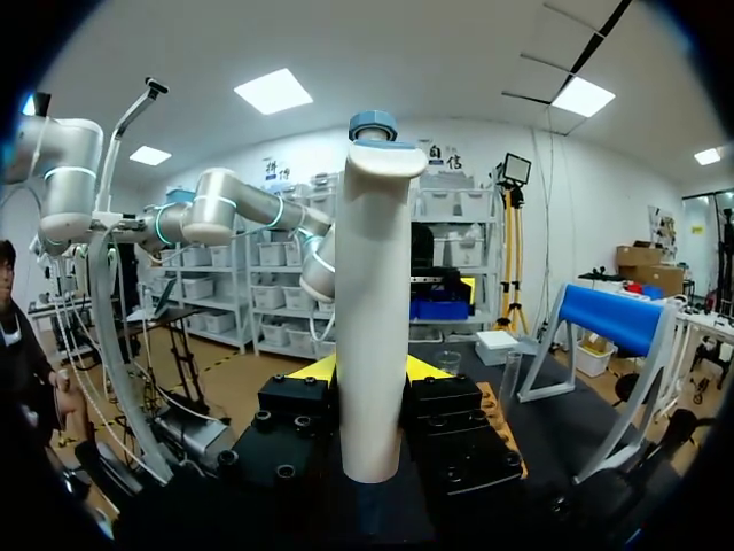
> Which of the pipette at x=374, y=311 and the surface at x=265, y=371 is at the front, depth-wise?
pipette at x=374, y=311
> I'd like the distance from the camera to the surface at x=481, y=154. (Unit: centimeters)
226.6
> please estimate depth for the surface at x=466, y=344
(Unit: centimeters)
78.7
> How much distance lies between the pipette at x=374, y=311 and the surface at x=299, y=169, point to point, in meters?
2.961
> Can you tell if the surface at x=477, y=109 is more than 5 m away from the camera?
no
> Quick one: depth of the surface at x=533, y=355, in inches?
24.0
